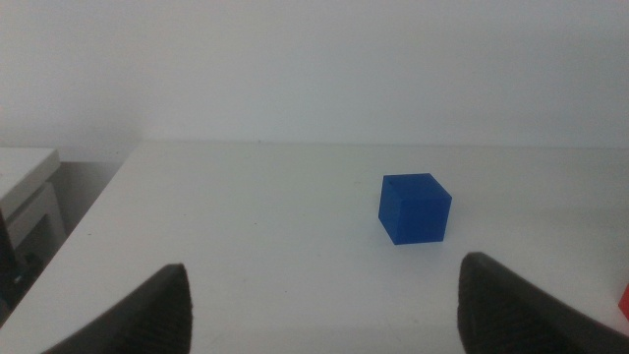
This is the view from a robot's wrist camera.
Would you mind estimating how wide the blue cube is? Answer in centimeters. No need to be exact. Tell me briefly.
Approximately 8 cm.
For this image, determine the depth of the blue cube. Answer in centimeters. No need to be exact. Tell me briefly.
Somewhere near 42 cm.
